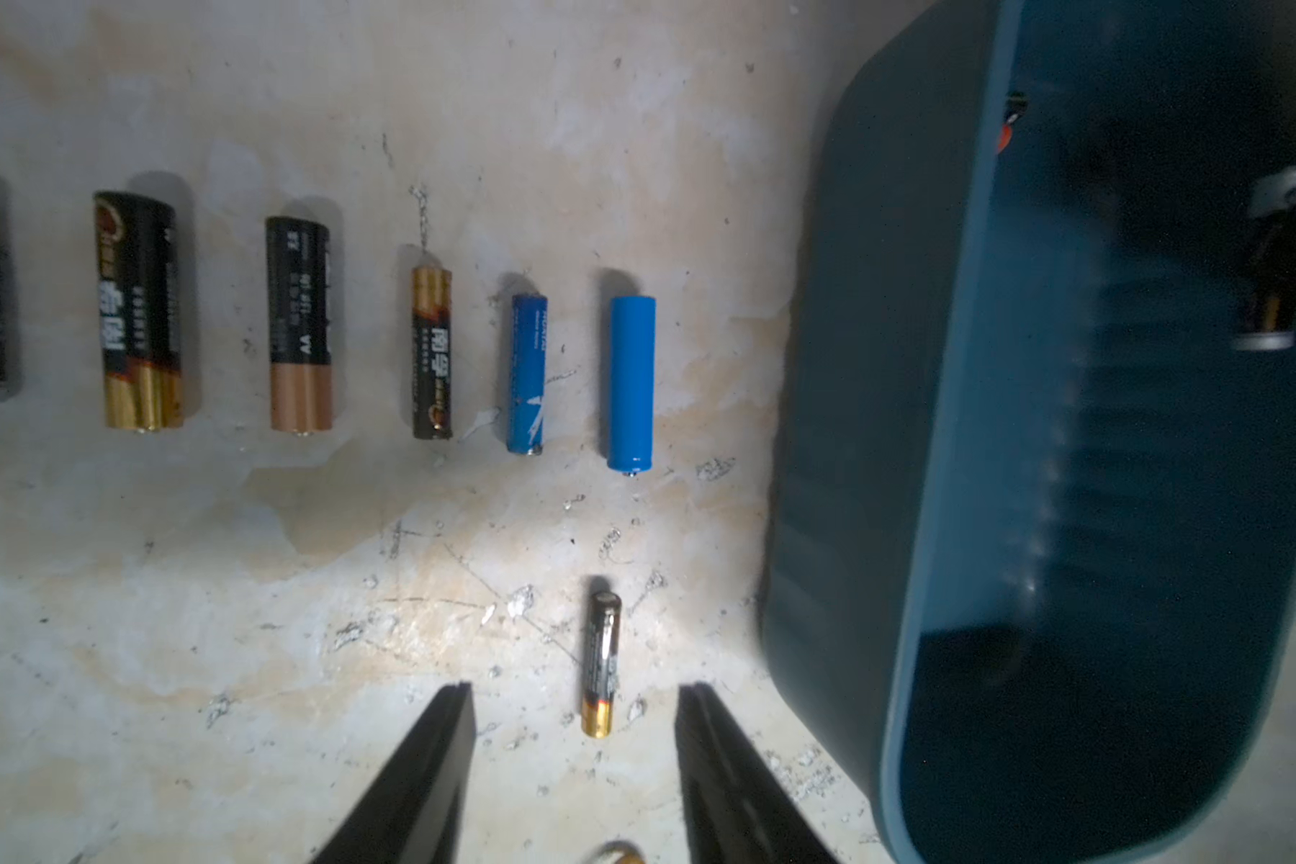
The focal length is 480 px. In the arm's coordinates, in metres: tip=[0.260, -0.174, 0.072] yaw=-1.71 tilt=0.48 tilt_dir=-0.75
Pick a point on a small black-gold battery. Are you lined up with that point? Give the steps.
Small black-gold battery: pixel (603, 657)
Where the gripper would land: (534, 587)
Error right in the image ≈ 0.020 m
Error up in the image ≈ -0.020 m
Image right, in the arm's axes = (cos(yaw), sin(yaw)) = (cos(-1.71), sin(-1.71)) = (-0.139, -0.990)
Image up, in the arm's axes = (-sin(yaw), cos(yaw)) = (0.990, -0.139)
Move = error right · image right + error up · image up = 0.020 · (-0.139, -0.990) + (-0.020) · (0.990, -0.139) = (-0.023, -0.017) m
Target = tip + move = (0.260, -0.174) + (-0.023, -0.017) = (0.237, -0.191) m
Distance to move = √((-0.023)² + (-0.017)²) = 0.029 m
Lined up (within 0.02 m)? 0.029 ≥ 0.02, so no
